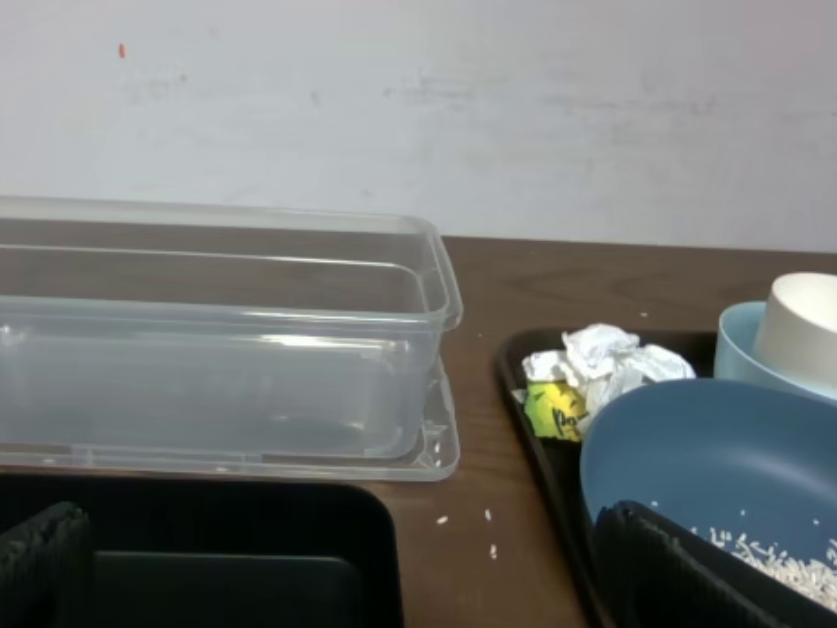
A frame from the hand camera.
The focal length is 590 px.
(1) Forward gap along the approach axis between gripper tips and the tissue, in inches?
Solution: 9.9 inches along the approach axis.
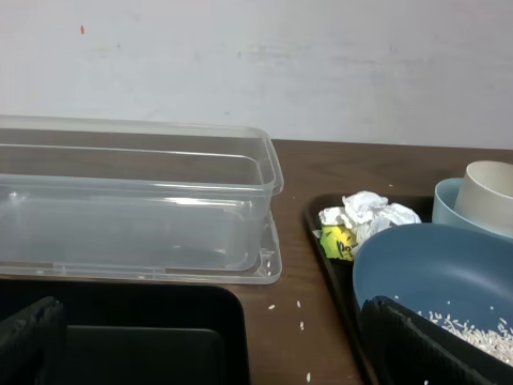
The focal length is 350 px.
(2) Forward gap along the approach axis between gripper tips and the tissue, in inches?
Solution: 9.9 inches along the approach axis.
